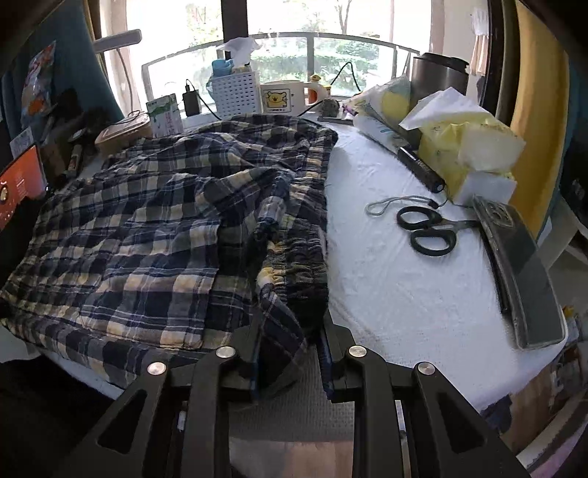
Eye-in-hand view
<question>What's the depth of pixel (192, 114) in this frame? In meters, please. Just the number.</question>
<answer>0.452</answer>
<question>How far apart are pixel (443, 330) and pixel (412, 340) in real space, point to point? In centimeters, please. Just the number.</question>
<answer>2.5</answer>
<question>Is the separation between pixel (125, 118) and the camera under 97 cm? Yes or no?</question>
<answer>yes</answer>
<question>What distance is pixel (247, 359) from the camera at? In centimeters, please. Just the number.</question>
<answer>7.0</answer>
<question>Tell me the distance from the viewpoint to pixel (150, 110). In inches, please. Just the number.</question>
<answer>13.9</answer>
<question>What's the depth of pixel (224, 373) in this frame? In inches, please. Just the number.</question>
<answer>2.6</answer>
